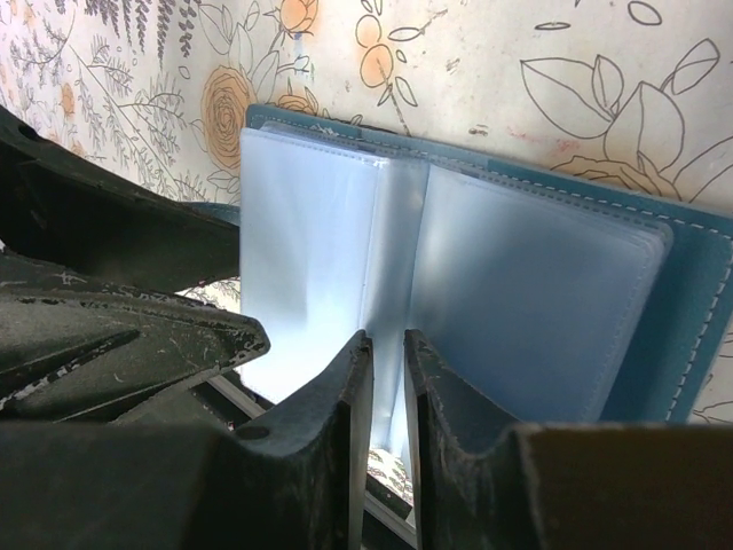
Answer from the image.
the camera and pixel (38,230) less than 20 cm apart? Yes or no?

Yes

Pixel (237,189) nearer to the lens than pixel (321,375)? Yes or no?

No

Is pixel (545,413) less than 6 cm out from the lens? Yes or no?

No

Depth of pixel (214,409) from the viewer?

That's 25.7 cm.

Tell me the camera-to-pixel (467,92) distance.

12.4 cm or so.

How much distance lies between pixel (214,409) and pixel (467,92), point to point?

Approximately 20.4 cm.

